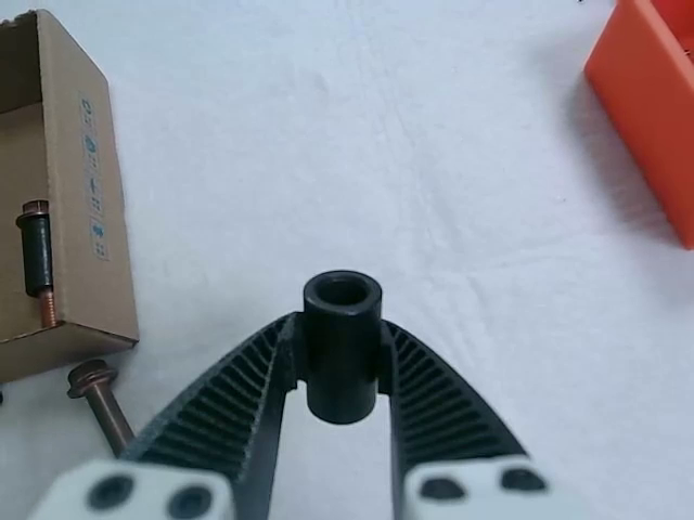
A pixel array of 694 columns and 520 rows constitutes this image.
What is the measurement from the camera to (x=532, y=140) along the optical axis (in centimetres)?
23.2

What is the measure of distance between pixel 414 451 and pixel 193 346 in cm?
16.0

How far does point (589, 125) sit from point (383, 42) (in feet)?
0.37

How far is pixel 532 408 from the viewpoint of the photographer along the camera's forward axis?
19.7 cm

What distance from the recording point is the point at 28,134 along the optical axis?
26.5 centimetres

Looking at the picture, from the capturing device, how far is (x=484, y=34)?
253 mm

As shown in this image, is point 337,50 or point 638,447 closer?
point 638,447

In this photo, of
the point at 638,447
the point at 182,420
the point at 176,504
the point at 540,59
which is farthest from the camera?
the point at 540,59

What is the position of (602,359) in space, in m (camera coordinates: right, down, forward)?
(0.100, 0.040, 0.200)

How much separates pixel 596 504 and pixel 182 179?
0.23 meters

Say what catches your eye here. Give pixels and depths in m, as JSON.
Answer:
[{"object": "upright black sleeve", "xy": [342, 325], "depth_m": 0.122}]

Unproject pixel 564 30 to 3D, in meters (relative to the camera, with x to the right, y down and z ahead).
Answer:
(0.105, -0.116, 0.248)

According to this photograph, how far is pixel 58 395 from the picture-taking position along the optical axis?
22.1cm

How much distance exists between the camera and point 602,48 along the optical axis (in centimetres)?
21.8

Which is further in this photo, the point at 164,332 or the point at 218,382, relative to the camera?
the point at 164,332

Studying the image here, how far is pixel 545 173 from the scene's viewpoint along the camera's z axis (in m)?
0.23

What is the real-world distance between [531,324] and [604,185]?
0.240 ft

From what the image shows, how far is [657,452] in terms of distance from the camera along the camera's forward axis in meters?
0.19
